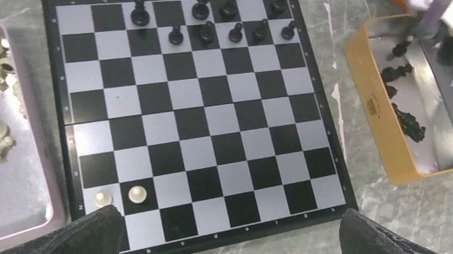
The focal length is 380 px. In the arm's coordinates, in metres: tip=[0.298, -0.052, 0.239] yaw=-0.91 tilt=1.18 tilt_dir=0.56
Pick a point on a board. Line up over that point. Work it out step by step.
Board: pixel (199, 123)
Going straight down, the gripper lands at: (184, 249)
Offset right in the picture ~ 0.008 m
Offset up in the picture ~ 0.126 m
Picture right, in the arm's axes = (cos(yaw), sin(yaw)) = (cos(-0.91), sin(-0.91)) = (0.614, -0.790)
Picture up, in the arm's axes = (-sin(yaw), cos(yaw)) = (0.790, 0.614)
Move = offset right * picture right + offset up * picture up = 0.008 * (0.614, -0.790) + 0.126 * (0.790, 0.614) = (0.104, 0.071) m
New position = tip + move = (0.298, -0.052) + (0.104, 0.071) = (0.402, 0.019) m
Distance to move = sqrt(0.104**2 + 0.071**2) = 0.126 m
Lined up already (within 0.02 m)? 0.126 >= 0.02, so no
